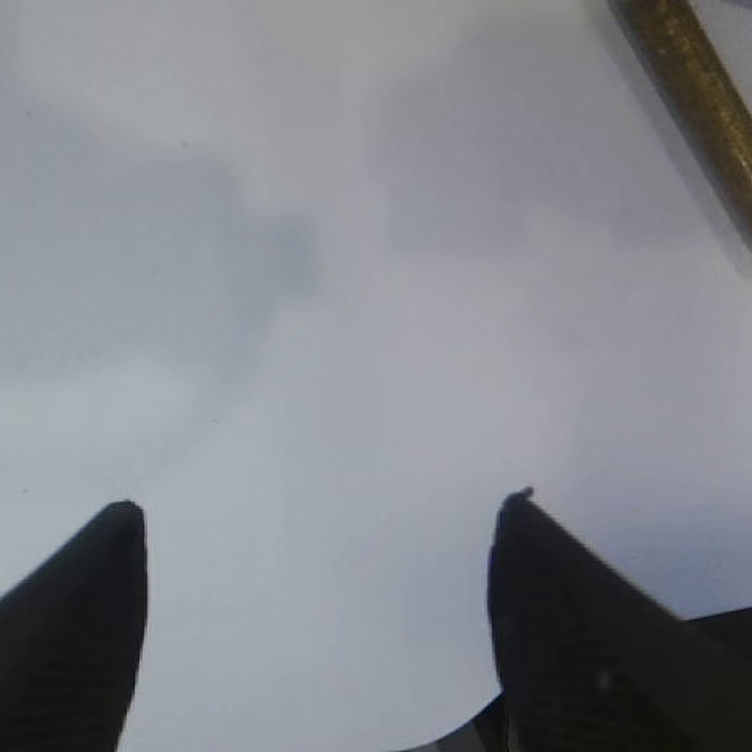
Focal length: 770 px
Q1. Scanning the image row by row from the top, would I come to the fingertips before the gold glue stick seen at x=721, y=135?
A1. no

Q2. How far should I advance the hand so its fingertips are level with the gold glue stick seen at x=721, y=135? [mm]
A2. 117 mm

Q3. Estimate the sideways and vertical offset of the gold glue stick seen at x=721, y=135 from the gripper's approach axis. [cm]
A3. right: 10.9 cm, up: 5.2 cm

